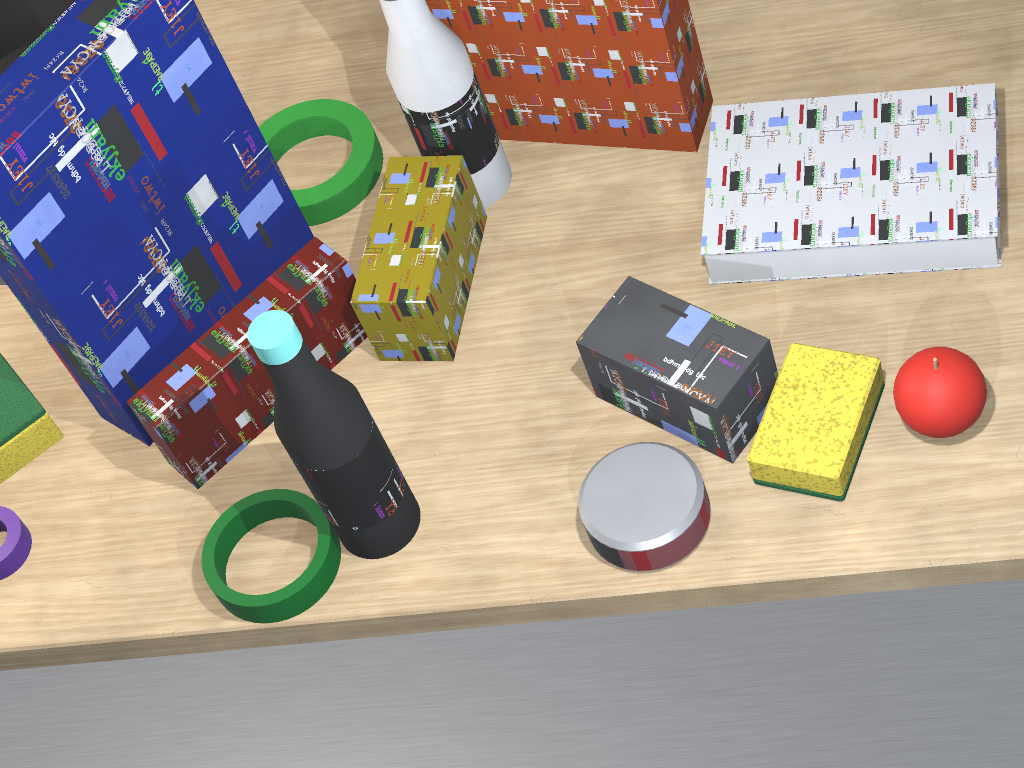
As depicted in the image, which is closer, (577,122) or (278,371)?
(278,371)

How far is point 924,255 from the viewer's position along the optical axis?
150.2 cm

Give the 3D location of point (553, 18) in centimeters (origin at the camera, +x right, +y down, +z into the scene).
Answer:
(3.0, -26.3, 154.7)

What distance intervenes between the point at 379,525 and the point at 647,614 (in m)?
0.89

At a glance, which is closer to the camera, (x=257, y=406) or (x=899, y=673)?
(x=257, y=406)

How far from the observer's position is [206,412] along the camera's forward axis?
152.4 cm

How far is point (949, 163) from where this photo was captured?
1519mm

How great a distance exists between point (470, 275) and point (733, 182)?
208mm

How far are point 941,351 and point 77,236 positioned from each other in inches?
22.86

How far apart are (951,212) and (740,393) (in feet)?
0.69

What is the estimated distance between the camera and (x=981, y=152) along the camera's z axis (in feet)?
4.98

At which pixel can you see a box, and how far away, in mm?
(230, 377), 1523 mm

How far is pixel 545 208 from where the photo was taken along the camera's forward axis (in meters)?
1.64

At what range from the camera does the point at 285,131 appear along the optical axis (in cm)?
172.3

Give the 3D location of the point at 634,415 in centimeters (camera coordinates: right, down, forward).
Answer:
(8.6, 2.2, 150.5)

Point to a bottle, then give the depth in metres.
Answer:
(335,443), 1.379 metres

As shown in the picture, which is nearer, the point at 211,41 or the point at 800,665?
the point at 211,41

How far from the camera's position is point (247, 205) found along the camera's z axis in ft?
5.16

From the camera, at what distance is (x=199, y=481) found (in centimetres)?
155.8
